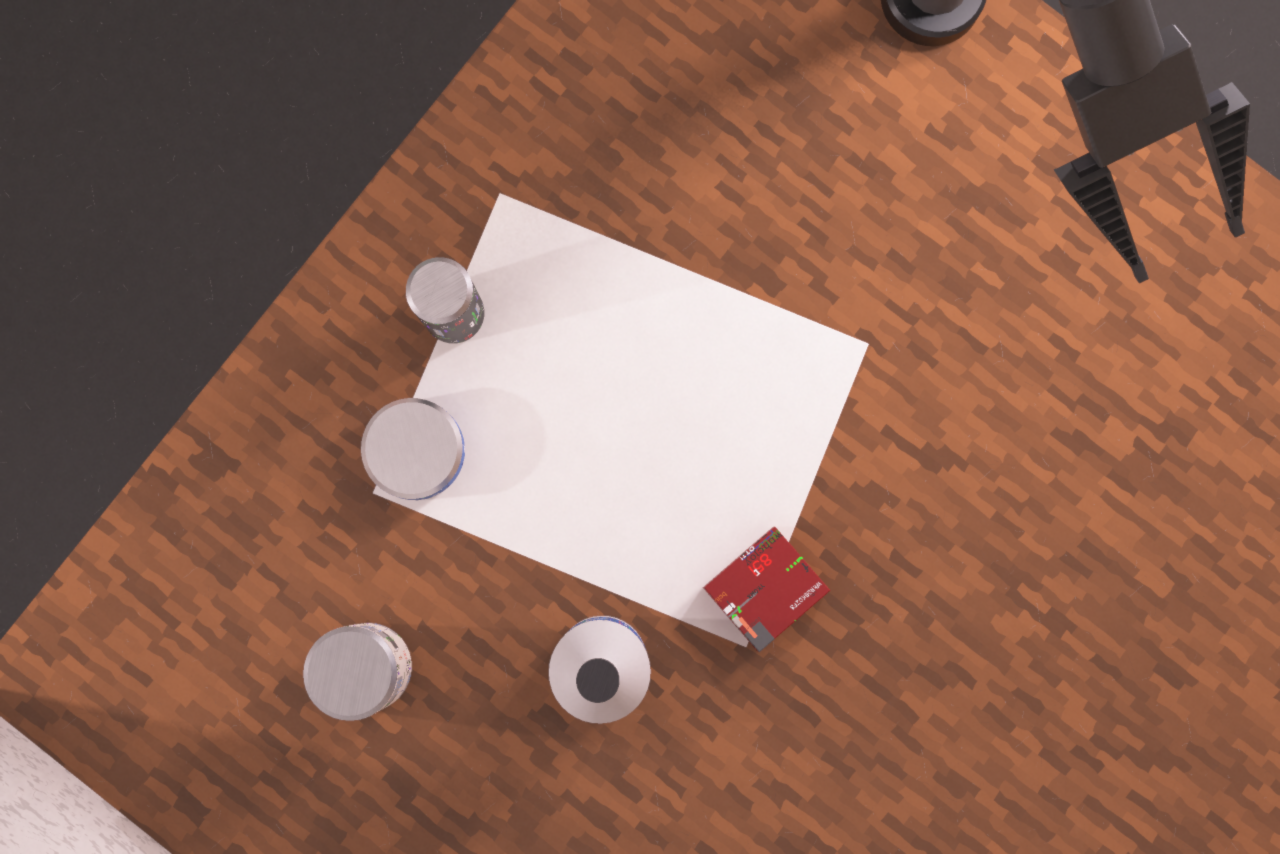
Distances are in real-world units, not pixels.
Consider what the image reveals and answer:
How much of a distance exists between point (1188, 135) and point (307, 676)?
2.887 ft

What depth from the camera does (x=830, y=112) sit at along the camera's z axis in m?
1.611

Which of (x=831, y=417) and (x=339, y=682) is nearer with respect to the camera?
(x=339, y=682)

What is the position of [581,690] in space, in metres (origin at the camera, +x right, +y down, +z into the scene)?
(-0.040, 0.181, 1.270)

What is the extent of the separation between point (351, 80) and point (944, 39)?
106.3 centimetres

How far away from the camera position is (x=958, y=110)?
5.289 ft

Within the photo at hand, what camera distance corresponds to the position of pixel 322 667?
4.787 ft

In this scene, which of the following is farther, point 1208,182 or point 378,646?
point 1208,182

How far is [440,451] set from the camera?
60.96 inches

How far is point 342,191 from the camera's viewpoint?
242.1 centimetres

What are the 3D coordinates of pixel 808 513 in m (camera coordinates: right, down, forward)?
(0.144, 0.074, 1.583)

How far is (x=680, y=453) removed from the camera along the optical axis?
1585 millimetres

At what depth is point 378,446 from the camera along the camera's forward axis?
5.079ft

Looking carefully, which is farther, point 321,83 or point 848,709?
point 321,83

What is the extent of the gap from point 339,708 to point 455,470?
22.3cm

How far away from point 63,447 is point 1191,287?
1462 millimetres

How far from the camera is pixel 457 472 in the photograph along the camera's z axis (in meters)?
1.560
